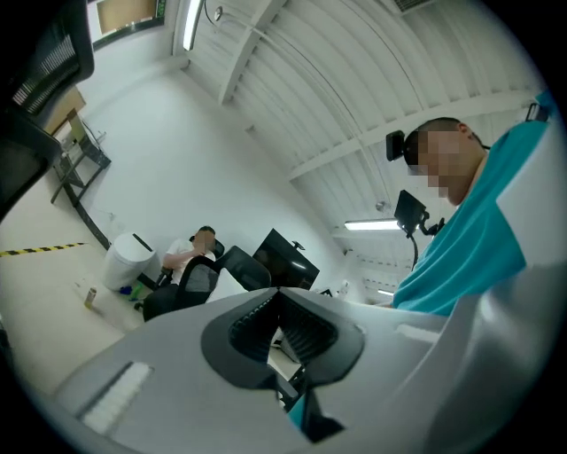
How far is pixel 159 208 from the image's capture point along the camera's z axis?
1293mm

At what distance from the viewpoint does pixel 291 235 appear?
2399 millimetres

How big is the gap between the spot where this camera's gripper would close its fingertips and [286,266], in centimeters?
181.8

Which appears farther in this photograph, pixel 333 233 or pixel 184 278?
pixel 333 233

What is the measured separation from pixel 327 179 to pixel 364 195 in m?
0.641

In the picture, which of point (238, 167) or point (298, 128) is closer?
point (298, 128)

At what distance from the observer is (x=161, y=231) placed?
51.35 inches

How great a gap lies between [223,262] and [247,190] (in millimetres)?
1563

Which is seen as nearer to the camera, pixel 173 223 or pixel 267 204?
pixel 173 223

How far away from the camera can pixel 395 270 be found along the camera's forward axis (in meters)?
2.621

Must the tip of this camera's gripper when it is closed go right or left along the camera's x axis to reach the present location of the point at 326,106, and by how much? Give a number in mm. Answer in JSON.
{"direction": "right", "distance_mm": 497}

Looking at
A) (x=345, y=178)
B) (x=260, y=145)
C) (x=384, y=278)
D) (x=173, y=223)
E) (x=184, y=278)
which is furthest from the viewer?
(x=384, y=278)

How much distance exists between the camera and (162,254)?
128.7cm

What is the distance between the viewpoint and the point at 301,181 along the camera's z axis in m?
2.422

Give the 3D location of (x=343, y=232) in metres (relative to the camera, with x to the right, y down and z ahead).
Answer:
(1.334, 0.149, 2.766)

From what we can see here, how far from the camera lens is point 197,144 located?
1.530 meters

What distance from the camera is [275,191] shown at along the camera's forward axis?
7.337 feet

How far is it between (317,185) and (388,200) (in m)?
1.179

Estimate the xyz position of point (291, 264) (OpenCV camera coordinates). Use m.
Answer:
(0.143, 0.565, 1.901)

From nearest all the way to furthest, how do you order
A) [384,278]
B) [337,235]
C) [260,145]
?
[260,145], [337,235], [384,278]

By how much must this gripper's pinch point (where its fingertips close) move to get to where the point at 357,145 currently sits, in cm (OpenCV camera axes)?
(82.9, -94.5, 113.3)

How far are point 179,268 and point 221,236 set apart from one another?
81.4 centimetres

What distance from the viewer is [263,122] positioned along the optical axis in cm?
180.5

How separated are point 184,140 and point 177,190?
0.735 meters

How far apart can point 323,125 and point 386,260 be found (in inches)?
124.14

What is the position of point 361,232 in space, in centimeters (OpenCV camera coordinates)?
(156.7, 13.5, 243.3)

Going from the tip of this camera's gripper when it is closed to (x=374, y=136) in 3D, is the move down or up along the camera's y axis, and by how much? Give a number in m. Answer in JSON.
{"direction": "up", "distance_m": 0.966}
